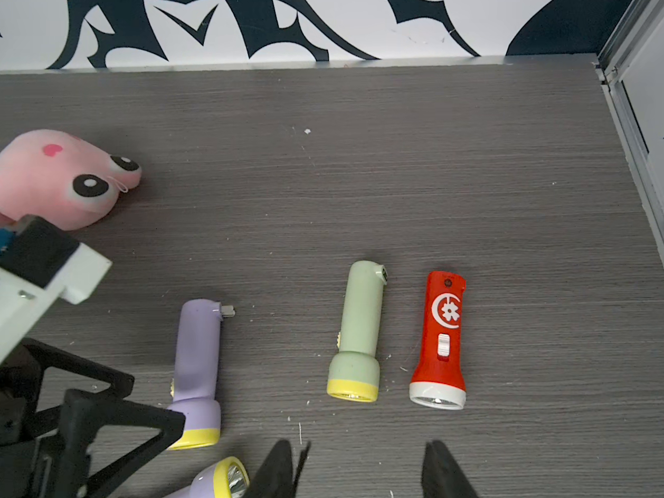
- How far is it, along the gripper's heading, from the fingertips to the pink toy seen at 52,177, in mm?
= 269
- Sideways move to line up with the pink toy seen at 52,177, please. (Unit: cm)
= left by 30.3
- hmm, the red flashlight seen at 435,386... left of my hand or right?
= right
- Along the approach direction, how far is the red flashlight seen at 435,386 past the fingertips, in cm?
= 15.4
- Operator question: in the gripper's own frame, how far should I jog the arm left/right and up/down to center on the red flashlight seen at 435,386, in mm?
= right by 55, down by 134
